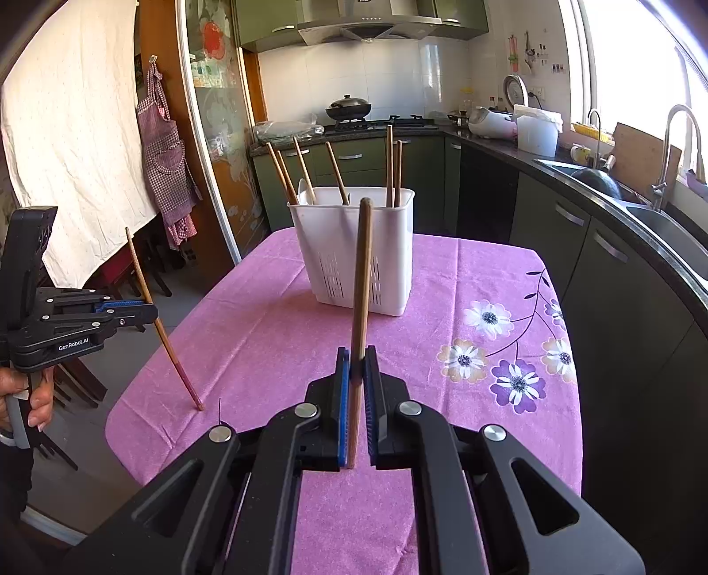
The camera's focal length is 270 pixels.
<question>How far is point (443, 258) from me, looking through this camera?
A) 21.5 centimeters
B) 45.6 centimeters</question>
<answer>B) 45.6 centimeters</answer>
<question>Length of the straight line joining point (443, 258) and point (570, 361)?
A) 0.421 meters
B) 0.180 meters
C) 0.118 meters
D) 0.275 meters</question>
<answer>D) 0.275 meters</answer>
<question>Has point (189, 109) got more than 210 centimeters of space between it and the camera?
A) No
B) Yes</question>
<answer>A) No</answer>
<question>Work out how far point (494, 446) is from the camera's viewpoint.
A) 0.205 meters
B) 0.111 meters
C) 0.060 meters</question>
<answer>C) 0.060 meters</answer>
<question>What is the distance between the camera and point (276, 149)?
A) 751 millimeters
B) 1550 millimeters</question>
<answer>B) 1550 millimeters</answer>
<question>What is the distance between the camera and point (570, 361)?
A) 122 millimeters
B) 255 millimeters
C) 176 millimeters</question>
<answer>B) 255 millimeters</answer>
